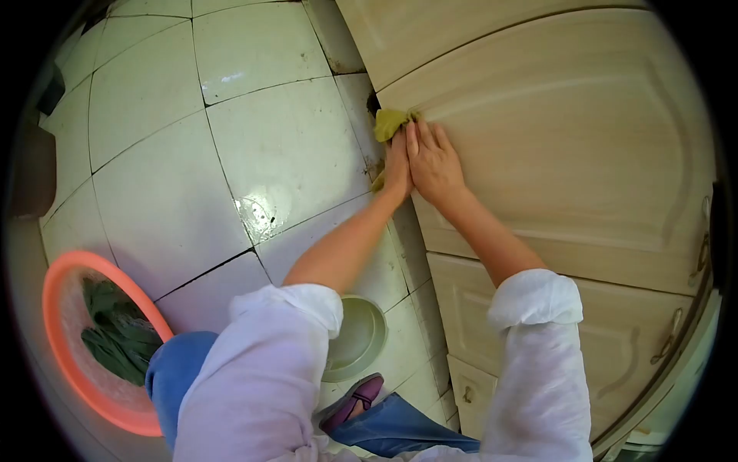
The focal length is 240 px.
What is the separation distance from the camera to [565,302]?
0.17 metres

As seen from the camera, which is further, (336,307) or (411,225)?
(411,225)

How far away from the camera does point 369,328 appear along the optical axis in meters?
0.52

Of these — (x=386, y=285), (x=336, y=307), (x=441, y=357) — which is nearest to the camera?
(x=336, y=307)

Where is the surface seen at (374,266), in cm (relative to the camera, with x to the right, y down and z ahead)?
(1.7, 7.1, 55.0)

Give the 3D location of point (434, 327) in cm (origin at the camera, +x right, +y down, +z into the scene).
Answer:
(21.2, 29.2, 69.1)

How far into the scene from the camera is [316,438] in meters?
0.15

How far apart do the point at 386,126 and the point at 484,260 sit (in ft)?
0.93

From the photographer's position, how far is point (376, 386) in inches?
22.65

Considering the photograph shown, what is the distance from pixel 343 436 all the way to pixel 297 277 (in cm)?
48.1

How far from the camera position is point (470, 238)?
0.28m

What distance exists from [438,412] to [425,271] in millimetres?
748

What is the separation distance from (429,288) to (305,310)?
1.643ft

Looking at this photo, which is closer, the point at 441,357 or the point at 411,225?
the point at 411,225

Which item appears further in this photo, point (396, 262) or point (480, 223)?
point (396, 262)

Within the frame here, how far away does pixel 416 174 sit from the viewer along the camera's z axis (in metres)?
0.35

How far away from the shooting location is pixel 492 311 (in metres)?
0.23

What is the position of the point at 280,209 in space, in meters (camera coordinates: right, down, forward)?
(-0.171, -0.051, 0.439)

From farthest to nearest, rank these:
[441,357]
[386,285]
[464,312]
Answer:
[441,357] → [386,285] → [464,312]

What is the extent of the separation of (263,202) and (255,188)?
31mm

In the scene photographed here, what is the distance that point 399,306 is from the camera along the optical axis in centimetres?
61.4

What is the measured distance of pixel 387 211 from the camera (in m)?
0.36

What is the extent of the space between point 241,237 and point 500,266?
42.8 centimetres
